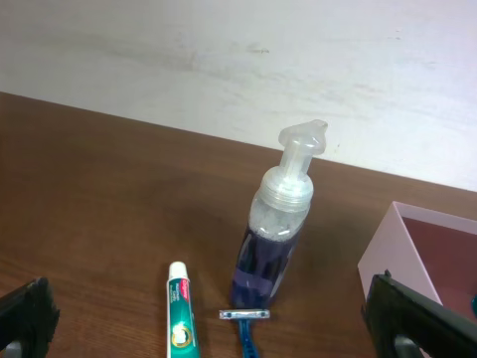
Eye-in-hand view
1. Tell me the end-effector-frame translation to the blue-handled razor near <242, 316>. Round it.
Shift 1 in to the right, 6 in down and 5 in forward.
